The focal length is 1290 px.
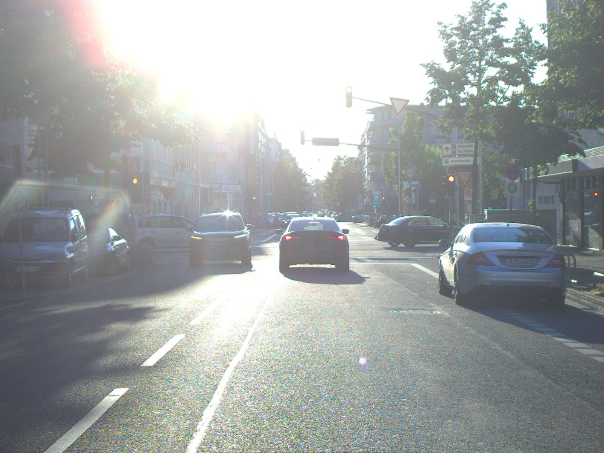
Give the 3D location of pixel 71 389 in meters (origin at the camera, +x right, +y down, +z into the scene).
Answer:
(-1.95, 1.37, 10.99)

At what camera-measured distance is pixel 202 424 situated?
910 cm

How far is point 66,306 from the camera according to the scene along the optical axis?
21.1 m

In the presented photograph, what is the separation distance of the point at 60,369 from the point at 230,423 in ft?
13.0

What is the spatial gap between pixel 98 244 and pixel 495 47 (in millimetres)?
18421

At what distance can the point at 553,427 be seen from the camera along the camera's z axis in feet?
29.6

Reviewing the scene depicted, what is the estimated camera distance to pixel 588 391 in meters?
11.2

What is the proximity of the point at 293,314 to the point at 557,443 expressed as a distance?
9.79 m

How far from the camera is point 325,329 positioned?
16.1 meters

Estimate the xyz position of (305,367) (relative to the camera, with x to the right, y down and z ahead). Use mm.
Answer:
(34, 1317, 12126)

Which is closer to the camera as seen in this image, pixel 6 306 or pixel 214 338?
pixel 214 338

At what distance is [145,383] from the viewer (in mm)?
11381

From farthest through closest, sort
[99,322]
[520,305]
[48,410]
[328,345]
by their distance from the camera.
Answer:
[520,305], [99,322], [328,345], [48,410]

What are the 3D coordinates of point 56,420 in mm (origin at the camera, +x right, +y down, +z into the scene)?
(-1802, 1415, 9526)

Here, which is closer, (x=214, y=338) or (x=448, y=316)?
(x=214, y=338)

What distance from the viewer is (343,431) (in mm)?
8766

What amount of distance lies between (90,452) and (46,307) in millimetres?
13211

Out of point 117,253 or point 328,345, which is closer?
point 328,345

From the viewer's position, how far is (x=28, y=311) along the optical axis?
65.5 ft

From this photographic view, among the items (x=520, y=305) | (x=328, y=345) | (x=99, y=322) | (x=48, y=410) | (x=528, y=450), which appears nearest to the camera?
(x=528, y=450)

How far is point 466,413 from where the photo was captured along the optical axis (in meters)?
9.70

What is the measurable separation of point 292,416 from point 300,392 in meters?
1.28

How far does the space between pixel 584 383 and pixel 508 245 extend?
380 inches
